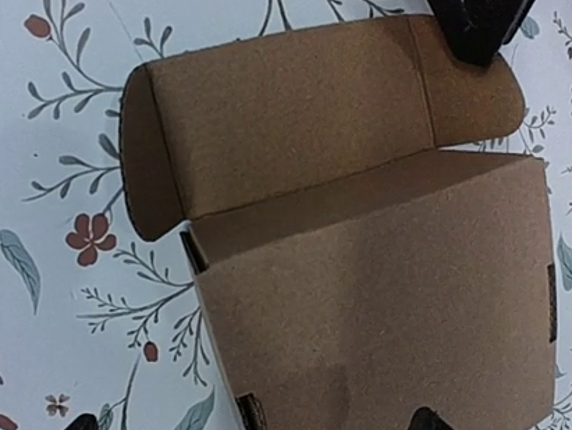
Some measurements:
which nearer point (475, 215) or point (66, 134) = point (475, 215)
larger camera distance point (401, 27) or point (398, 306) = point (401, 27)
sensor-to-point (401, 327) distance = 13 cm
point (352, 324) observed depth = 12 cm
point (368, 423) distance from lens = 13 cm
